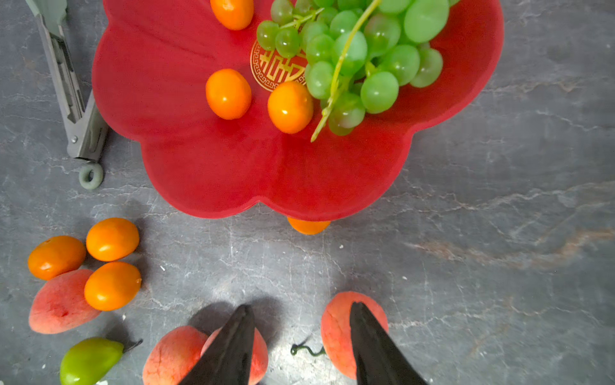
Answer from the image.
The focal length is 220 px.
Q: Which side edge of the image, right or left, would the pear reach if pushed sideways along the longest route out?
[A] right [B] left
A: A
Q: To start with the rightmost of the two items in the image, which should the arm pick up, the lone peach or the pear?
[A] the pear [B] the lone peach
A: B
